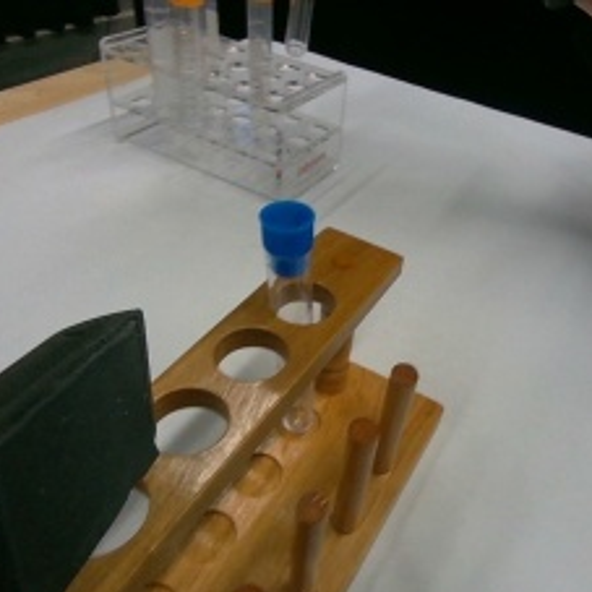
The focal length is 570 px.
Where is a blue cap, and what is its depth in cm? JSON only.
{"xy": [285, 215], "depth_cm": 16.8}
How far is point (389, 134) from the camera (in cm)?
49.9
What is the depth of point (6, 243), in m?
0.33
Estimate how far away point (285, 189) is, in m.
0.39
